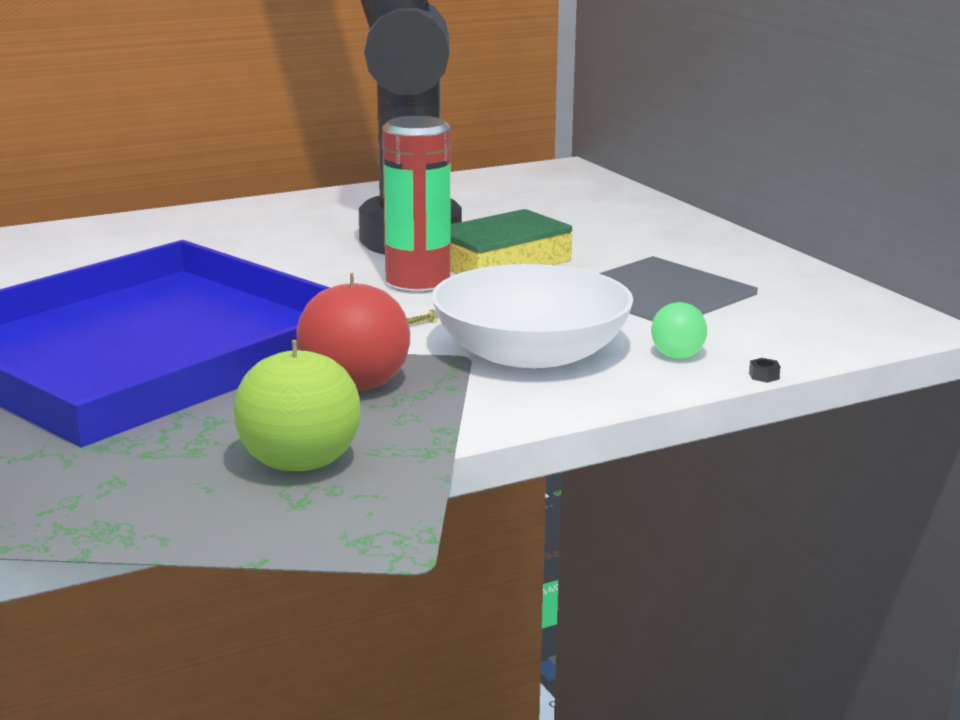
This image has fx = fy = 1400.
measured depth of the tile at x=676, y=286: 112.3 cm
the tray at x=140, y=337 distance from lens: 101.9 cm
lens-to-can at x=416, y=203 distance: 109.0 cm
